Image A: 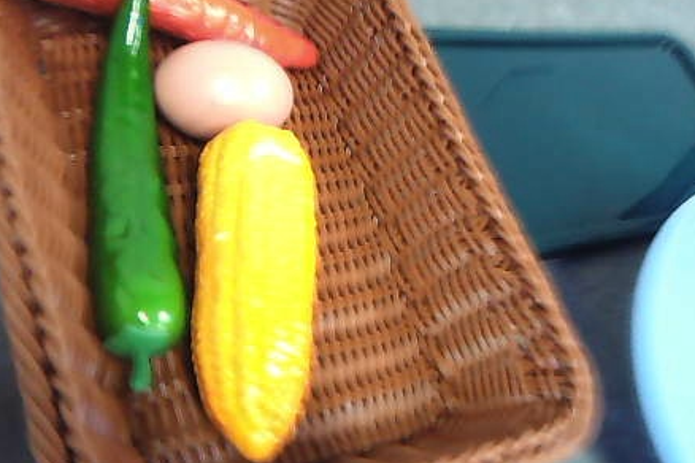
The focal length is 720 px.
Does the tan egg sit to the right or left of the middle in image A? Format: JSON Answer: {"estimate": "left"}
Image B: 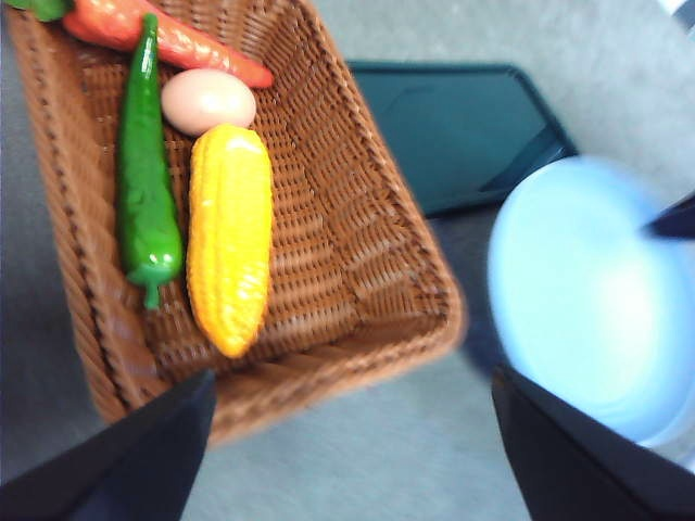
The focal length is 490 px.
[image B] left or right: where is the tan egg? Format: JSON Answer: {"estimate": "left"}
